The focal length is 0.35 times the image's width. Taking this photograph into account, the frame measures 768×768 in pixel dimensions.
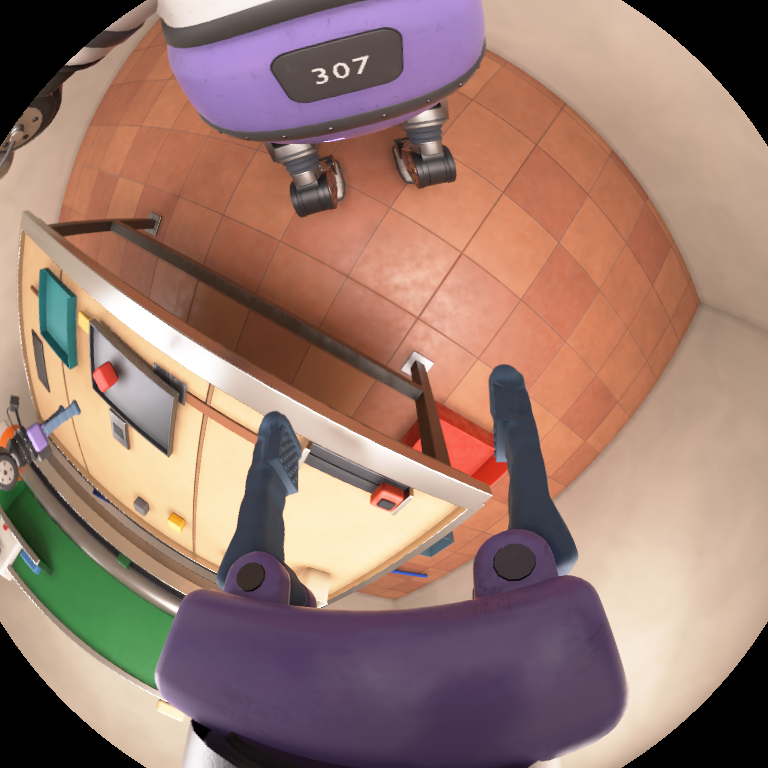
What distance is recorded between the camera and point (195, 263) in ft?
2.410

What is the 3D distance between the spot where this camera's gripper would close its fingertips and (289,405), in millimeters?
311

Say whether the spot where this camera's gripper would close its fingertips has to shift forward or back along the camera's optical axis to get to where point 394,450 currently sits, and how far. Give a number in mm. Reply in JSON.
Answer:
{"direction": "forward", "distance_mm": 307}

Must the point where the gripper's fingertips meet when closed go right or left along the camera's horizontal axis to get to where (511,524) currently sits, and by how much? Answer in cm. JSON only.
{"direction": "right", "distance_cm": 3.1}

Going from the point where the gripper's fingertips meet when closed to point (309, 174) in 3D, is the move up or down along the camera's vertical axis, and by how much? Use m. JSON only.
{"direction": "up", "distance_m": 0.565}

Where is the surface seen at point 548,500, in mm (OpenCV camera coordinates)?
(42, 30, 57)

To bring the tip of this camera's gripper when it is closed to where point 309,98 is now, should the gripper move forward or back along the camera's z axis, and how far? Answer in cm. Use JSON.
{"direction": "forward", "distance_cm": 2.0}

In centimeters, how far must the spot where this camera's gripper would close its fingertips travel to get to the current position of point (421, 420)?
68.4

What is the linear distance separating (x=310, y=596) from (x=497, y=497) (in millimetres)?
1870

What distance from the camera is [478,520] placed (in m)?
1.724

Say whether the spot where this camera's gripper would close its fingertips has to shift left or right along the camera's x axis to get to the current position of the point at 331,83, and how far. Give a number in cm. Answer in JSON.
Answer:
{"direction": "left", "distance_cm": 5.1}

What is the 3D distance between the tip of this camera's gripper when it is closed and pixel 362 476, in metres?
0.393

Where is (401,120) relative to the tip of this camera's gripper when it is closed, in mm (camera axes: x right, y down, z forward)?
(22, -380, 116)

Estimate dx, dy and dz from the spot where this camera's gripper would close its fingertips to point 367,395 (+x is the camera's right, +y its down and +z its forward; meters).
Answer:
(-0.080, 0.040, 1.159)

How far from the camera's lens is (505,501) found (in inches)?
64.24

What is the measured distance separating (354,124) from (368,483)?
570 millimetres

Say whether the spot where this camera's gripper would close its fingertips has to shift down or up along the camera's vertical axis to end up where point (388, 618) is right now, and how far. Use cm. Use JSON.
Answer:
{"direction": "down", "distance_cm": 2.4}

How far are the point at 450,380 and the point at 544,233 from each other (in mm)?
821

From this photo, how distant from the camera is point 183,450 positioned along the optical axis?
512 millimetres

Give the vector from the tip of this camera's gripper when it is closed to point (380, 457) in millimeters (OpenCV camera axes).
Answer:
(-8, 109, 311)
